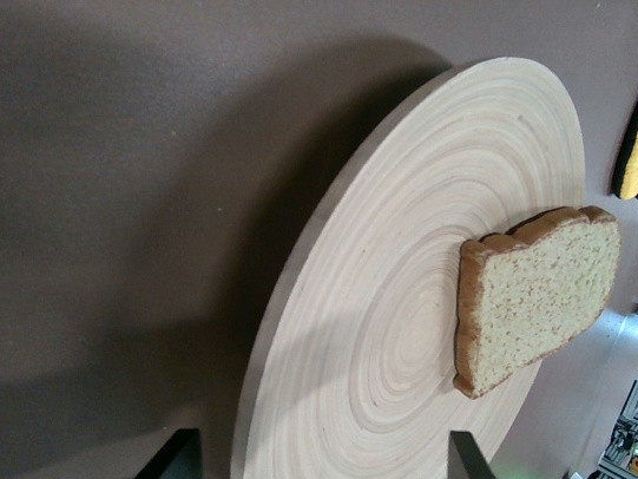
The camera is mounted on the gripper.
(1) Toward which side edge of the image should the plate located at (x=373, y=389) be moved to line up with the gripper?
Solution: left
(2) The plate located at (x=373, y=389) stays where it is. Does the bread need to be moved left or right to reach it?
Solution: left
(3) On screen, is the plate located at (x=373, y=389) positioned down or up compared with the bread?
Solution: down
(4) Would the gripper's fingertips be short of the bread after a 30 cm push forward?
Solution: no
